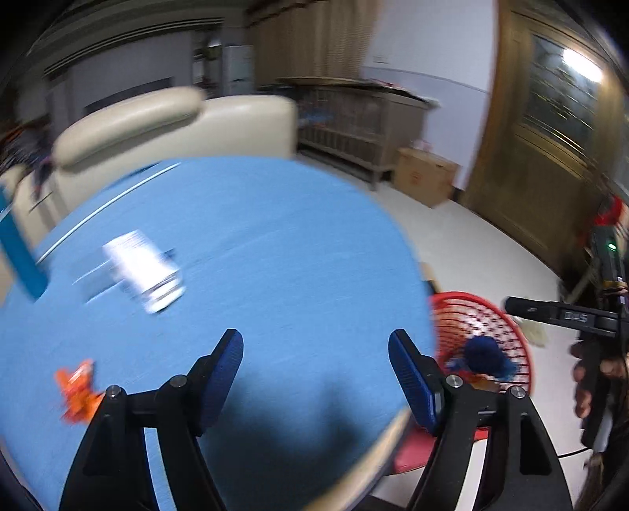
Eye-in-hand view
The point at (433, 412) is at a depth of 6.1 cm.
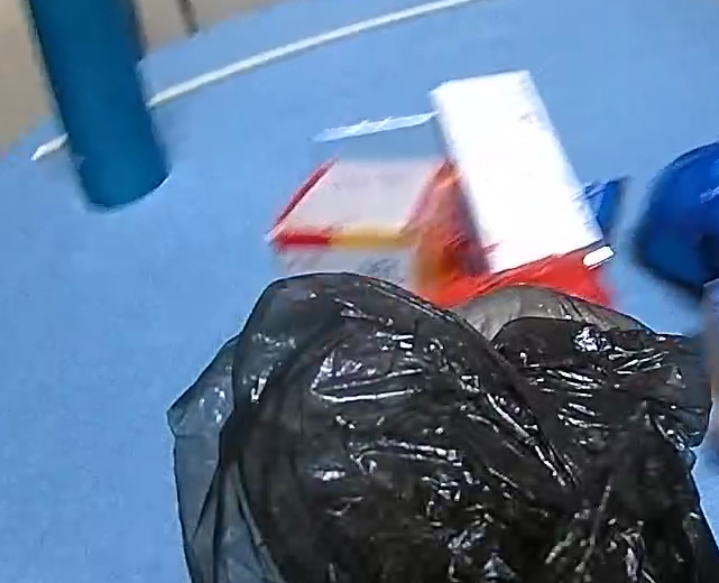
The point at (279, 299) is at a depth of 10.1 cm.
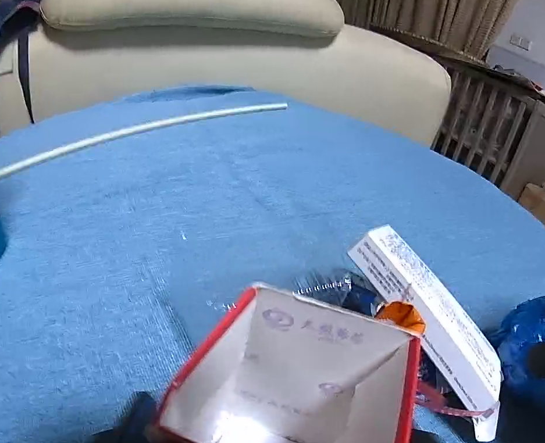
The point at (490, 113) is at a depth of 164.4 cm.
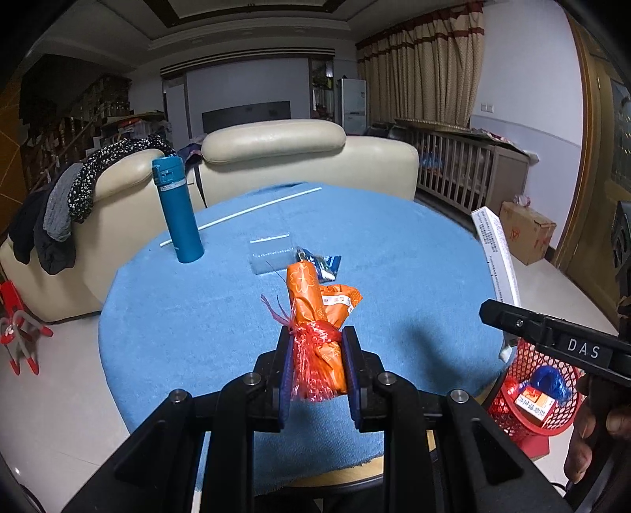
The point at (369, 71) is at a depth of 331.5 cm.
